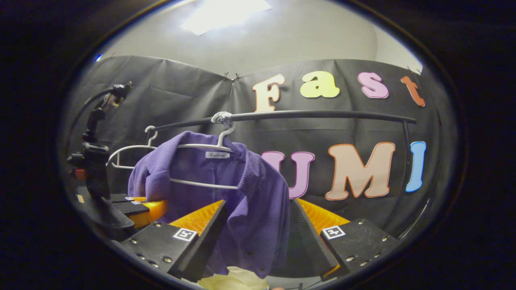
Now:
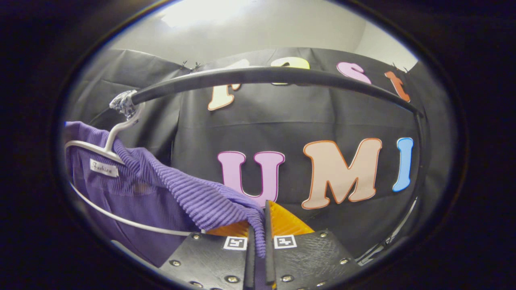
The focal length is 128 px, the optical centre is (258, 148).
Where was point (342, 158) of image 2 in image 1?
[360, 159]
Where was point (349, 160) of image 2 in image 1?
[365, 160]
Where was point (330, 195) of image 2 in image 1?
[349, 189]
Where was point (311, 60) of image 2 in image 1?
[335, 73]
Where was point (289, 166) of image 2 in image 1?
[317, 164]
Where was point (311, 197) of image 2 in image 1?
[332, 190]
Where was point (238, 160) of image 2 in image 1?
[278, 158]
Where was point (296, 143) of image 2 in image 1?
[323, 145]
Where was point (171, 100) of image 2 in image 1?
[220, 107]
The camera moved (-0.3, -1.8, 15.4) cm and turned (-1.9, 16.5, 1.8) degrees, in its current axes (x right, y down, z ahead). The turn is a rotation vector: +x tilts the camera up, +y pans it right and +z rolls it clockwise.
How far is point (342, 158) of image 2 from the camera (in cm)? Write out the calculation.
In image 1: (360, 159)
Lens distortion: too large to triangulate
Depth ≈ 39.1 cm
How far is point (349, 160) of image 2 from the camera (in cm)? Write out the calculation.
In image 1: (365, 160)
Lens distortion: too large to triangulate
Depth ≈ 39.3 cm
